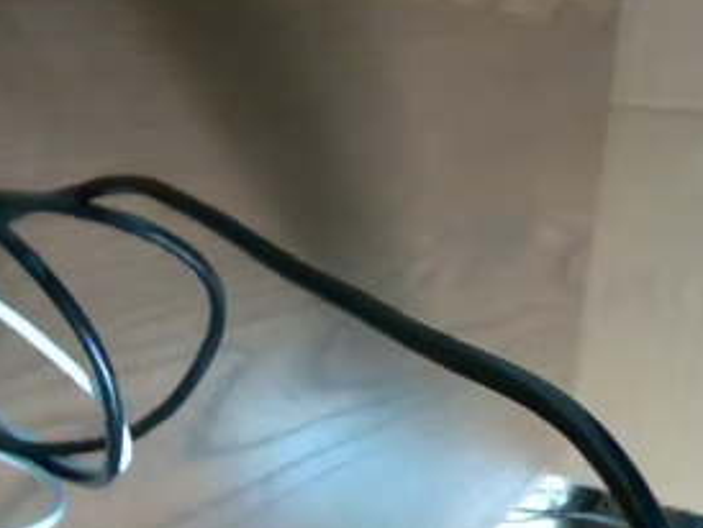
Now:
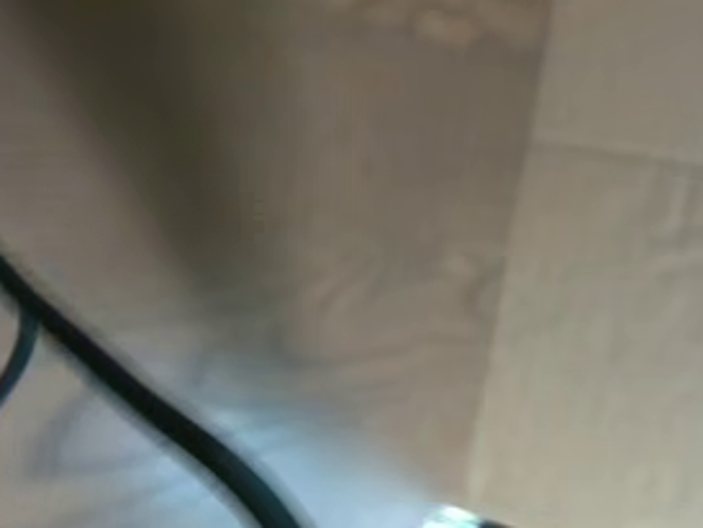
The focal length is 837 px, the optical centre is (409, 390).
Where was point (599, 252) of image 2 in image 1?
[687, 211]
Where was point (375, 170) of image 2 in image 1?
[468, 149]
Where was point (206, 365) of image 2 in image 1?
[326, 347]
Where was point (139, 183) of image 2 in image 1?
[264, 180]
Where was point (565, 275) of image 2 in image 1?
[654, 237]
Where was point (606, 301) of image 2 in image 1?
[698, 260]
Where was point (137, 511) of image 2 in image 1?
[276, 487]
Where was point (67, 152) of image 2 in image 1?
[204, 157]
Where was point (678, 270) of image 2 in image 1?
out of view
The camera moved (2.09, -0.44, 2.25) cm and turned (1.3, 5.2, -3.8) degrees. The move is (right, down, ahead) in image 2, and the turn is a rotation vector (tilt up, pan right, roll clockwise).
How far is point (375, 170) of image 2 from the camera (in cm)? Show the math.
Same point in image 1: (468, 149)
Lens distortion: small
Without the rotation = (468, 149) rotated by (-1.3, -5.2, 3.8) degrees = (407, 172)
Parallax in x = 407 - 375 = 32 px
Pixels from centre = 407 - 409 = -2 px
Depth = (focal length * move right - pixels from centre * move ahead) / parallax = (837 * 2.09 - (-2) * 2.25) / 32 = (1749.33 - (-4.5)) / 32 = 1753.83 / 32 = 54.8 cm
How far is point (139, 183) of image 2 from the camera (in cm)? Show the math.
Same point in image 1: (264, 180)
Lens distortion: small
Without the rotation = (264, 180) rotated by (-1.3, -5.2, 3.8) degrees = (199, 184)
Parallax in x = 199 - 139 = 60 px
Pixels from centre = 199 - 409 = -210 px
Depth = (focal length * move right - pixels from centre * move ahead) / parallax = (837 * 2.09 - (-210) * 2.25) / 60 = (1749.33 - (-472.5)) / 60 = 2221.83 / 60 = 37.0 cm
